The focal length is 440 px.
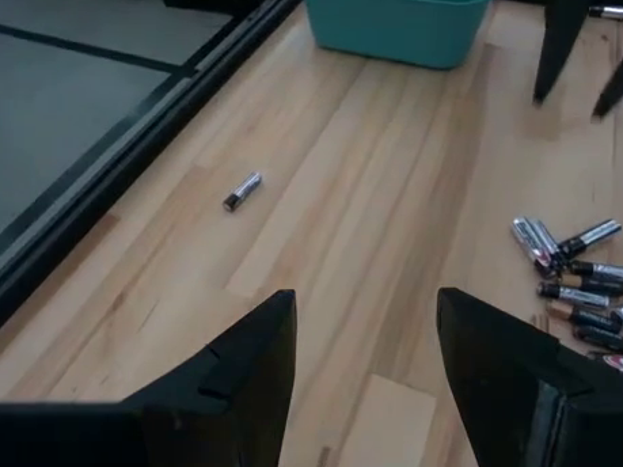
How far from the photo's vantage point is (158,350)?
0.965ft

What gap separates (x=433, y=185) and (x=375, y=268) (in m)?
0.100

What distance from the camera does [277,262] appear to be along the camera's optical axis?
0.332m

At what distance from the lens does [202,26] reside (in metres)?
2.219

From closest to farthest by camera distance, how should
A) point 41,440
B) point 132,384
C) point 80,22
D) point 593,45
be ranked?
point 41,440, point 132,384, point 593,45, point 80,22

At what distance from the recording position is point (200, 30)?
2.201 m

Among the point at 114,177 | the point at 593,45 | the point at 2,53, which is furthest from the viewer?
the point at 2,53

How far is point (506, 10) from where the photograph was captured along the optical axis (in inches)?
21.51

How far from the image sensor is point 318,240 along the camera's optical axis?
343 millimetres

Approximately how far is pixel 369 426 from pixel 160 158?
296 mm

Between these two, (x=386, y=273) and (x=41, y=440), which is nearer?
(x=41, y=440)

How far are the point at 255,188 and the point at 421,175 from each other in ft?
0.471

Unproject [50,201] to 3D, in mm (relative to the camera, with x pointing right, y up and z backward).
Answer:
(-896, 110, -1520)

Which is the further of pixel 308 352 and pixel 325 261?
pixel 325 261

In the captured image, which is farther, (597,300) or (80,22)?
(80,22)

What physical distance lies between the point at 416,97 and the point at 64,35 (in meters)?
2.396

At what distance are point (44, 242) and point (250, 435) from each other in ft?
1.085

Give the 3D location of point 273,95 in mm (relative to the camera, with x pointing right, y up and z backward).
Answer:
(-39, 144, -461)

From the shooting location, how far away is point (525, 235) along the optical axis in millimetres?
325

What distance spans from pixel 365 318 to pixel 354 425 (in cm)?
7.1

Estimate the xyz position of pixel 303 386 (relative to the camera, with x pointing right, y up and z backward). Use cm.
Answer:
(-0.5, -9.5, -27.4)

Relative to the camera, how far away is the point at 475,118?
0.421m

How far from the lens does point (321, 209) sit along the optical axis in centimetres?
36.1
